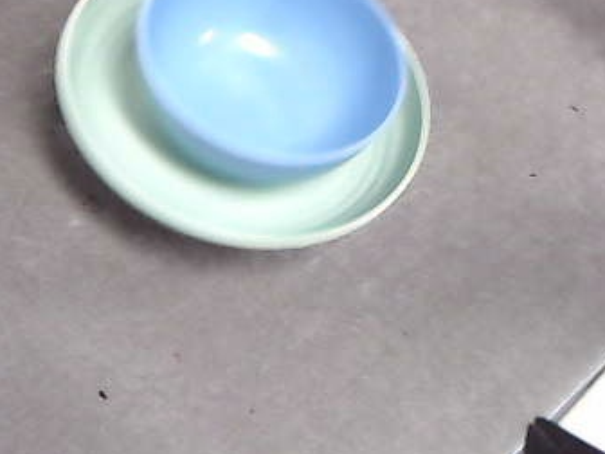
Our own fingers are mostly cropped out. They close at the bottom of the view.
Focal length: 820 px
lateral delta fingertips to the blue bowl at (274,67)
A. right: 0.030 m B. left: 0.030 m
A. right: 0.030 m
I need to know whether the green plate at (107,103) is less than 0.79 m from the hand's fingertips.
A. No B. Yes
B. Yes
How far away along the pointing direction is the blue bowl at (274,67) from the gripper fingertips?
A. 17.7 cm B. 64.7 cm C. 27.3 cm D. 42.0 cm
D. 42.0 cm
